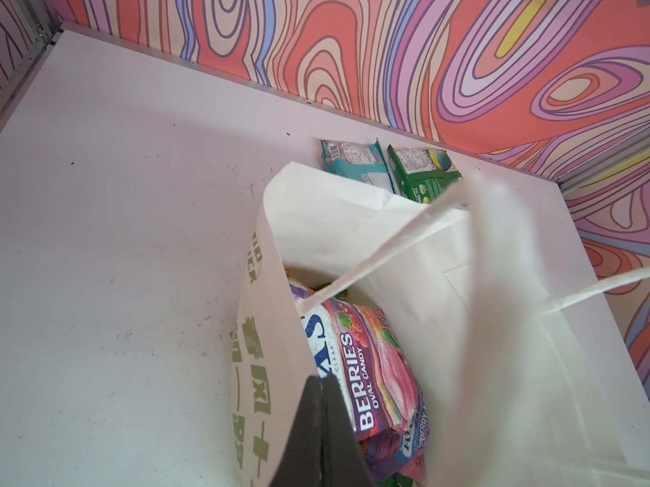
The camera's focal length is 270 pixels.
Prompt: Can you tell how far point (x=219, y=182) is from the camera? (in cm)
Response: 40.0 cm

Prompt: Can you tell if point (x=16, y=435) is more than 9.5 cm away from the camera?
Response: yes

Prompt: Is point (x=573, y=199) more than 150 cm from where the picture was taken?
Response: no

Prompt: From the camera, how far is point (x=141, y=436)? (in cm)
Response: 26.6 cm

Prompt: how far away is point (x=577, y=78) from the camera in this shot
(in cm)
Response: 55.2 cm

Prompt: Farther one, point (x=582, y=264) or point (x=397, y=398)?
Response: point (x=582, y=264)

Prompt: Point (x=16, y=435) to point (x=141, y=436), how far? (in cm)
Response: 10.0 cm

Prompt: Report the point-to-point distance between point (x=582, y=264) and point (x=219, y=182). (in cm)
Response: 81.2 cm

